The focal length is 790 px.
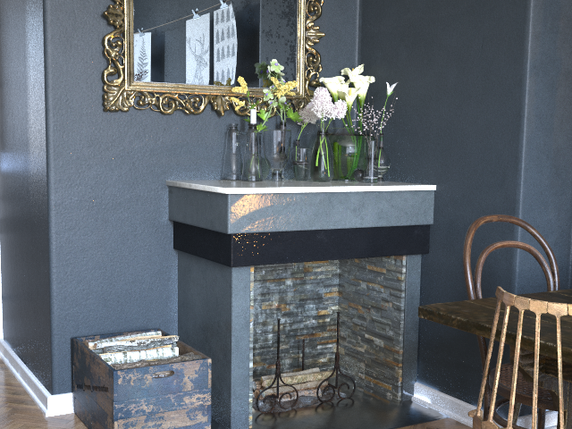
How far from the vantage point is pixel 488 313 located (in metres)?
1.97

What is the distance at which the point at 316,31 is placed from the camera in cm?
372

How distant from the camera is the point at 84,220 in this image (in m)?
3.29

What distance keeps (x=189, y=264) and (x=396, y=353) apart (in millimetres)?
1003

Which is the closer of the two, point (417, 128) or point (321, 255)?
point (321, 255)

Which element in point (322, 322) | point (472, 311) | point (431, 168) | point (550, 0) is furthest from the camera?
point (322, 322)

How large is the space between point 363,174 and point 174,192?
2.75 ft

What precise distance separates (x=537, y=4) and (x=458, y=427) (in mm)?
1673

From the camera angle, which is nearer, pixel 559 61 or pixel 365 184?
pixel 559 61

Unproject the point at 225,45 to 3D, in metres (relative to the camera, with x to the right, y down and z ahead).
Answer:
(-0.27, -0.74, 3.52)

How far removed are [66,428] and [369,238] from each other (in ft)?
4.74

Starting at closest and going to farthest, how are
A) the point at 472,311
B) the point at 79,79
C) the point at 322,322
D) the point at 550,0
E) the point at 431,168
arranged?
the point at 472,311 < the point at 550,0 < the point at 79,79 < the point at 431,168 < the point at 322,322

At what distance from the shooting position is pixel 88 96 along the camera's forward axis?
3.26 metres

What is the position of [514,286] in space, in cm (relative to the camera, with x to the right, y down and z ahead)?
(88, 28, 304)

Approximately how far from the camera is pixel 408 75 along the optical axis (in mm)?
3563

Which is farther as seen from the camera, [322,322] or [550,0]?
[322,322]

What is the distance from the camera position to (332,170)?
11.5ft

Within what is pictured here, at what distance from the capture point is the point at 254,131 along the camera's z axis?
3432mm

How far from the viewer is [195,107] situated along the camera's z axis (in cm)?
350

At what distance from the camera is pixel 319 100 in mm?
3328

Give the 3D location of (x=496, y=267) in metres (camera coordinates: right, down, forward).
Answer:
(0.83, 0.21, 3.12)

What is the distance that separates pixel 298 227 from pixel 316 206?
0.38ft

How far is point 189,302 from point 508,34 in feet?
5.57
